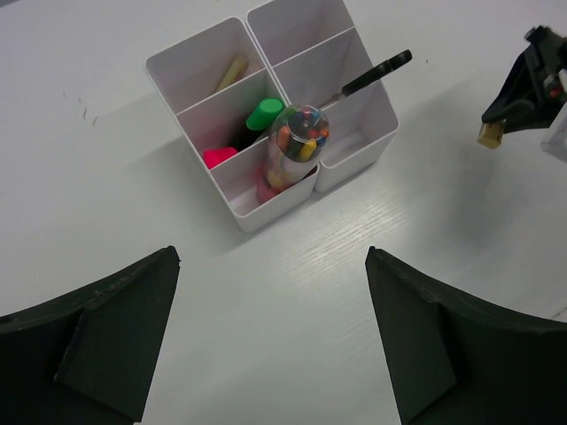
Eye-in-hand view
Query: Does the white organizer tray @ 304,59 sit on the left-hand side of the gripper in this picture?
(A) No
(B) Yes
Result: (A) No
Query: What is the depth value of the white organizer tray @ 304,59?
(A) 47.7 centimetres
(B) 32.8 centimetres
Result: (B) 32.8 centimetres
